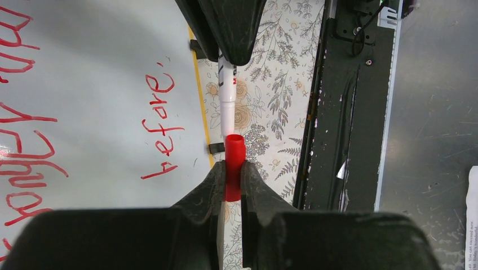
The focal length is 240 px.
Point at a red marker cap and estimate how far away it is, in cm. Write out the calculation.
Position in the image: (234, 147)
Edge pixels: (235, 134), (235, 201)
Size in the image = 201 - 134 = 67 px
True size: about 3.8 cm
Distance = focal length * true size / size in the image = 240 * 3.8 / 67 = 13.6 cm
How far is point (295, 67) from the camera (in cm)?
38.5
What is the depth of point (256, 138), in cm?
37.2
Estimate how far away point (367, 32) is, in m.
0.396
